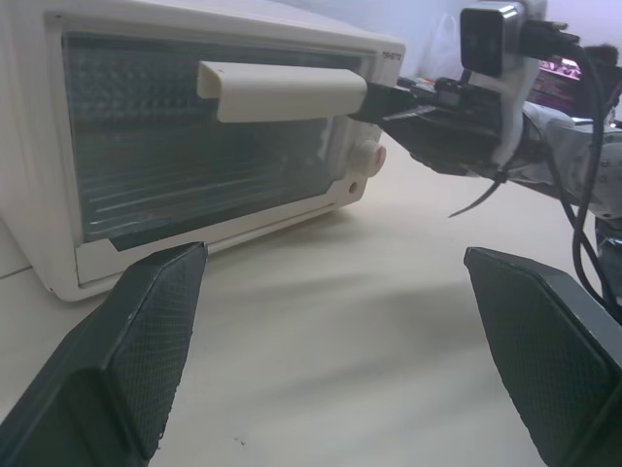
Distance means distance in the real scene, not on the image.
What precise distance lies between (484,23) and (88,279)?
11.09 inches

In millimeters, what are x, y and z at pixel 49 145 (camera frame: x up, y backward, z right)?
(41, -171, -118)

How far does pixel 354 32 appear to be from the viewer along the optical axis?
258mm

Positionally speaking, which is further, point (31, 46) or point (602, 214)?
point (602, 214)

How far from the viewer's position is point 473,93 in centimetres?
25.4

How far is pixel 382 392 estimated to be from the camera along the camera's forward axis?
0.234 metres

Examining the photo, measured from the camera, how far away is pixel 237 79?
19.3 cm

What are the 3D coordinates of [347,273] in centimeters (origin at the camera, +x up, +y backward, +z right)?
(-3.3, -32.6, 3.1)

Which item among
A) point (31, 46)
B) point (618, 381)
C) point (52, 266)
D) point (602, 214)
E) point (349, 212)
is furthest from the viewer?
point (349, 212)

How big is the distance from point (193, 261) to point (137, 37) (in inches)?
5.36

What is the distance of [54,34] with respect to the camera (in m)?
0.152

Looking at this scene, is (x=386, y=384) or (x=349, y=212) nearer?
(x=386, y=384)

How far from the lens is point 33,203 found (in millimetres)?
196

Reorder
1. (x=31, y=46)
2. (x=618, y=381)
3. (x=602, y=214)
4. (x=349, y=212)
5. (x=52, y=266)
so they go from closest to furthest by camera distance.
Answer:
(x=618, y=381)
(x=31, y=46)
(x=52, y=266)
(x=602, y=214)
(x=349, y=212)

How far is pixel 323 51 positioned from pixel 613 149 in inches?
8.29

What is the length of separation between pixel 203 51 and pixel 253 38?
1.08 inches

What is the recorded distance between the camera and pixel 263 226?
0.317m

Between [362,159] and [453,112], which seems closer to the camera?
[453,112]

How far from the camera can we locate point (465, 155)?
0.851 ft

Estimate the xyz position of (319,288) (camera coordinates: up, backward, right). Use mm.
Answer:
(-42, -303, 6)

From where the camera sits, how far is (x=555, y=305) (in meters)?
0.067

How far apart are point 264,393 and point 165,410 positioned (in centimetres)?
15.5
